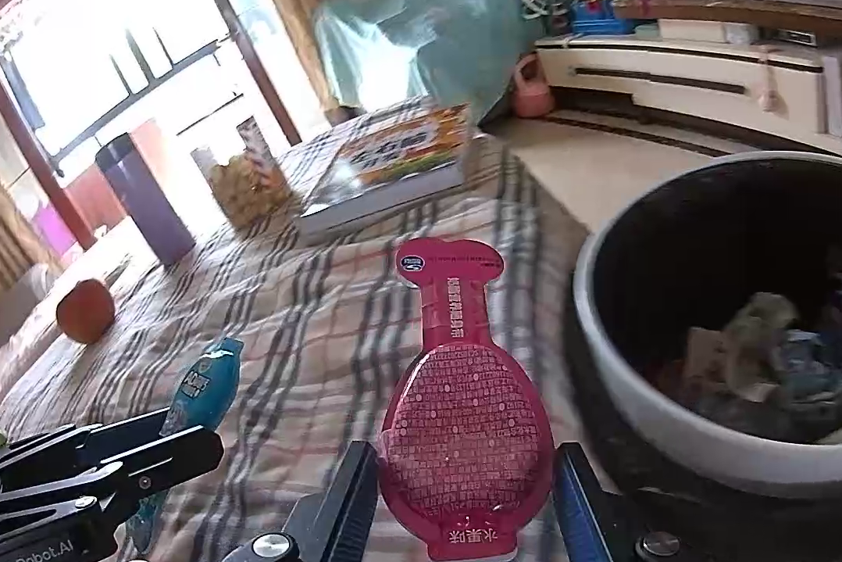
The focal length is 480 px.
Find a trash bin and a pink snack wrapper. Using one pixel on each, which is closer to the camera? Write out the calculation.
Trash bin: at (734, 228), depth ≈ 25.4 cm
Pink snack wrapper: at (465, 447), depth ≈ 11.7 cm
Comparison: 11.7 < 25.4
Answer: pink snack wrapper
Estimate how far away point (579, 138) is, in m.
1.575
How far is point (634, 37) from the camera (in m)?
1.292
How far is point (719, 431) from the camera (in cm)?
13.1
